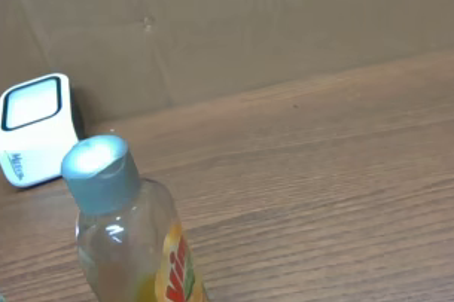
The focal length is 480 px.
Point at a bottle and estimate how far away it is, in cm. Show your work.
Position in the image: (143, 277)
Opposite edges: (89, 285), (186, 246)
Apparent span = sqrt((186 - 89)^2 + (285 - 246)^2) = 105 px
True span ≈ 4.8 cm
Depth = focal length * true span / apparent span = 480 * 4.8 / 105 = 21.9 cm
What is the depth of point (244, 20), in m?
0.60
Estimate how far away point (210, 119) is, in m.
0.59
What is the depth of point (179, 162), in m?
0.52
